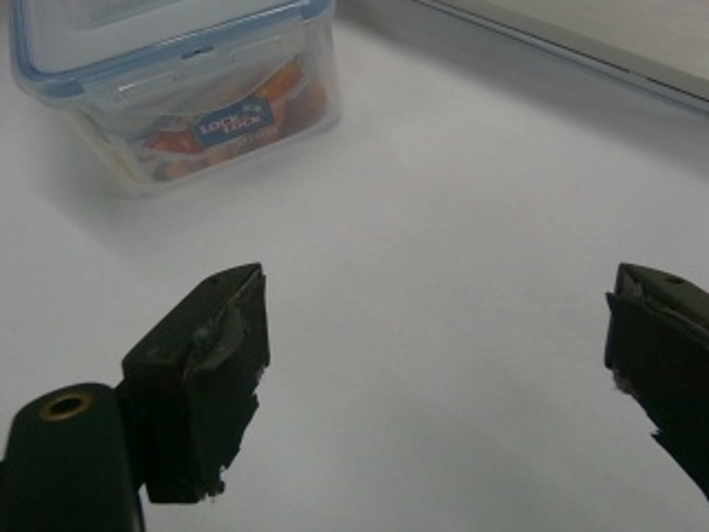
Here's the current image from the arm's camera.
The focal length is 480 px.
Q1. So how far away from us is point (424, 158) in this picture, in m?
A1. 0.228 m

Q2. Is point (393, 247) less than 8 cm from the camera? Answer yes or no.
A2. No

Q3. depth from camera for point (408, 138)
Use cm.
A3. 23.7 cm

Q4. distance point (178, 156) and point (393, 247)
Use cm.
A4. 10.6 cm

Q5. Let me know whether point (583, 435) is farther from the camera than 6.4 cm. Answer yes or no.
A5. Yes

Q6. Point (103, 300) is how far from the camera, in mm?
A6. 207 mm

